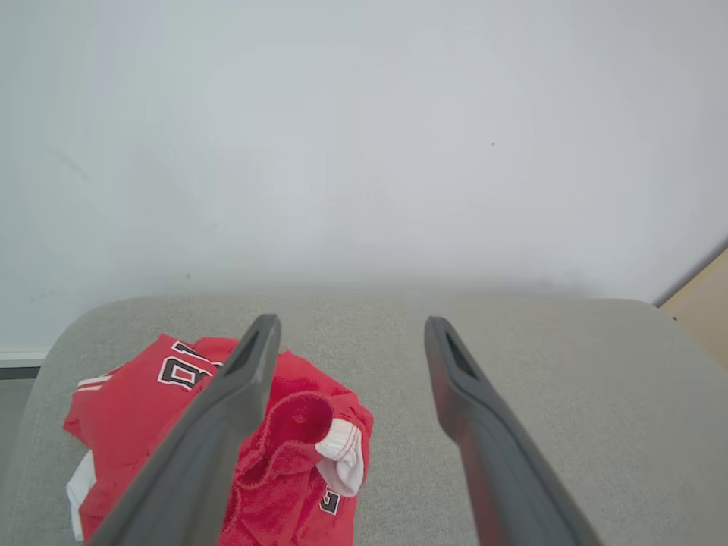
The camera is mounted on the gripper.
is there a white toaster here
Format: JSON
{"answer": false}
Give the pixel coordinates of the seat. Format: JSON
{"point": [556, 395]}
